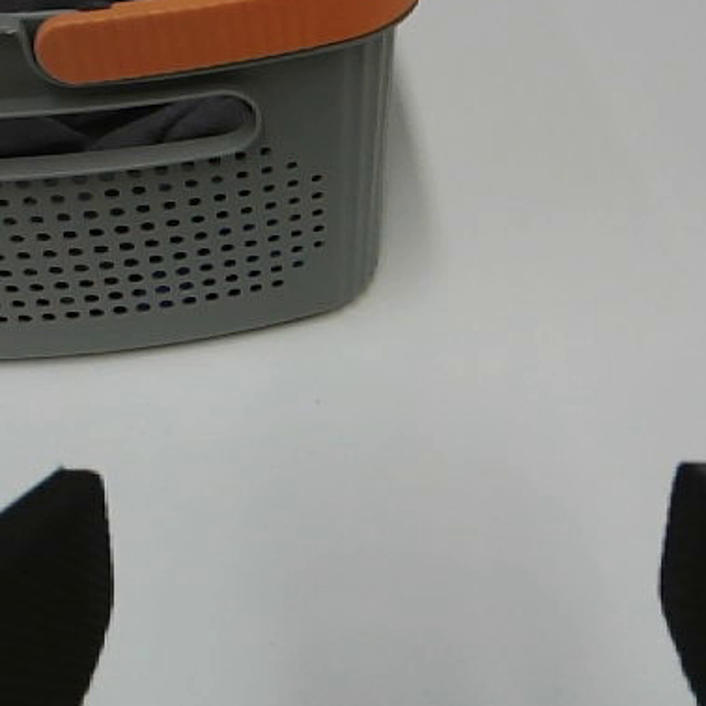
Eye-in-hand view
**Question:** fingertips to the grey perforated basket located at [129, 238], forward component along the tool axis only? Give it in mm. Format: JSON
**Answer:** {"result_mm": 265}

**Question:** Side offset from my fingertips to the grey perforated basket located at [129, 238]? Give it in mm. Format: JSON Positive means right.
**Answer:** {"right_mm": -102}

